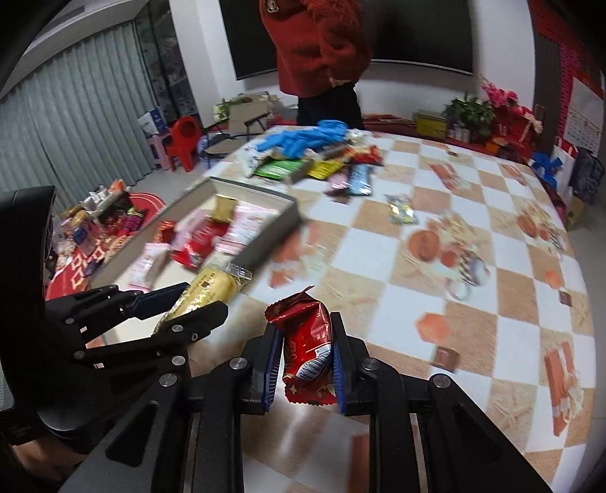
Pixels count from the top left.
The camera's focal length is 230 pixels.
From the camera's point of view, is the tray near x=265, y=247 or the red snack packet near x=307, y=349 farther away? The tray, it's more distant.
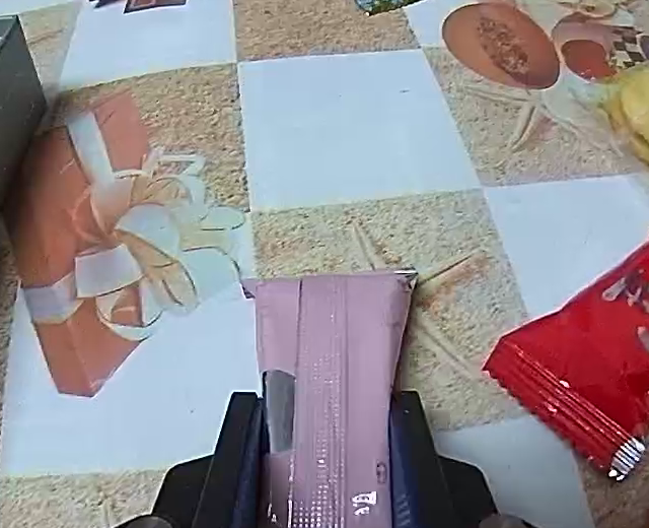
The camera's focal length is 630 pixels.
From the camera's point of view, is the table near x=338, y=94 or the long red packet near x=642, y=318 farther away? The table, it's more distant.
